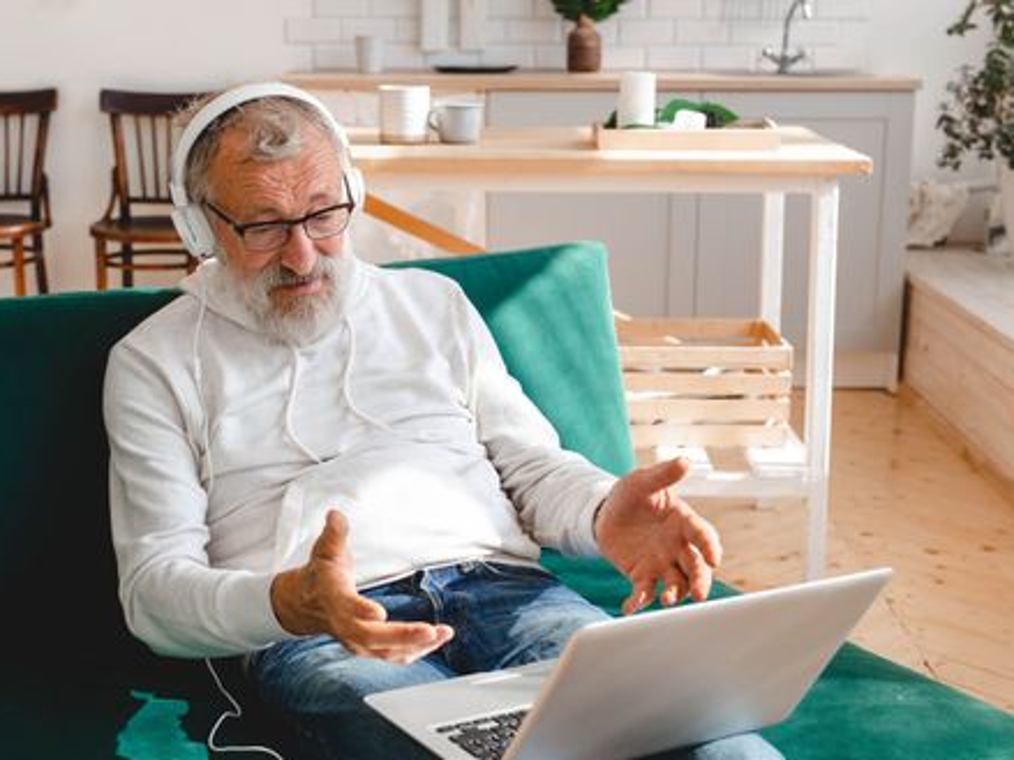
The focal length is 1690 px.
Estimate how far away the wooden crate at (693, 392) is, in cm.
344.7
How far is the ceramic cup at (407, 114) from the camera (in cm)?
350.6
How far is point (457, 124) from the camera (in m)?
3.508
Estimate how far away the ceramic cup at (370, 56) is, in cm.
573.0
